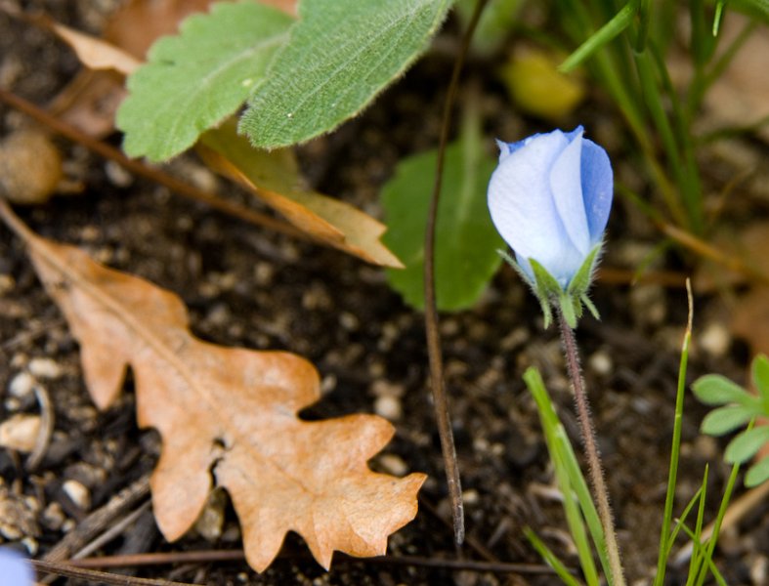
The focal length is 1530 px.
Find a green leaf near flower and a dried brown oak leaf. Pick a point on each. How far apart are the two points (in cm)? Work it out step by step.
Green leaf near flower: at (452, 226), depth ≈ 26.4 cm
Dried brown oak leaf: at (227, 419), depth ≈ 22.9 cm
Difference in the image plane ≈ 4.7 cm
Depth difference = 26.4 - 22.9 = 3.5 cm
Straight-line distance = √(difference in the image plane² + depth difference²) = √(4.7² + 3.5²) = 5.9 cm
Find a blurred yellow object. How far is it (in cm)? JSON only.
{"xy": [541, 84], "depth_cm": 29.6}
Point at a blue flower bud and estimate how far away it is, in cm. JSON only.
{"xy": [553, 212], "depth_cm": 20.3}
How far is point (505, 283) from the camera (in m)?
0.27
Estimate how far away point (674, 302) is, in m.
0.28
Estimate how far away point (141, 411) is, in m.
0.23
